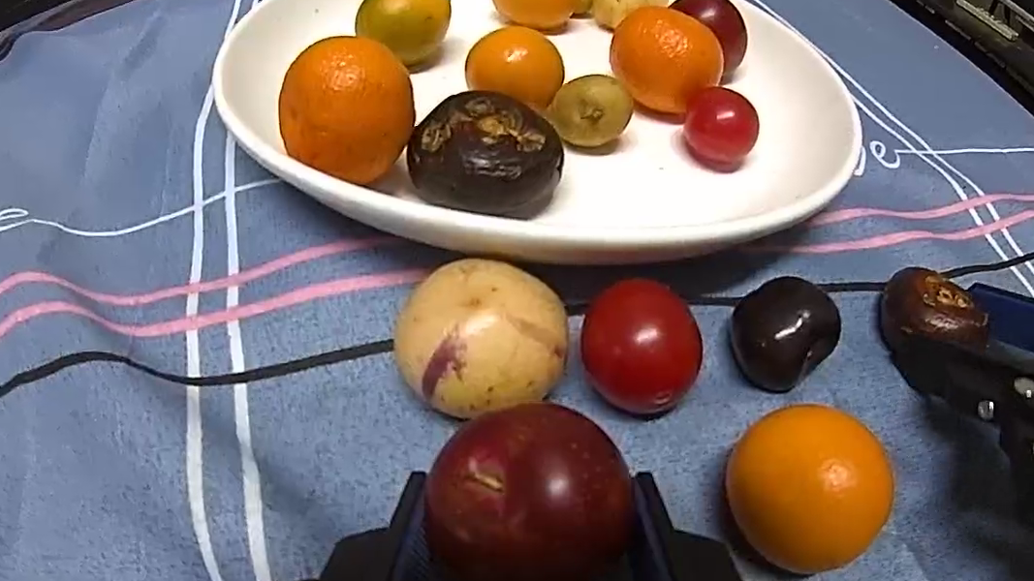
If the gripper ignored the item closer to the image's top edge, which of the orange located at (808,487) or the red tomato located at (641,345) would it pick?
the orange
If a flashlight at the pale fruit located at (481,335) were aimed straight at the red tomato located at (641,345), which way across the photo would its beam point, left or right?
right
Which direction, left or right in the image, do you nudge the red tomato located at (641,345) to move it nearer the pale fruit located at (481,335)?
left
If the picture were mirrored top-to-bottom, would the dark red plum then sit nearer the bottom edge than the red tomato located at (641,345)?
no
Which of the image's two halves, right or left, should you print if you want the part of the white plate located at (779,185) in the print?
right
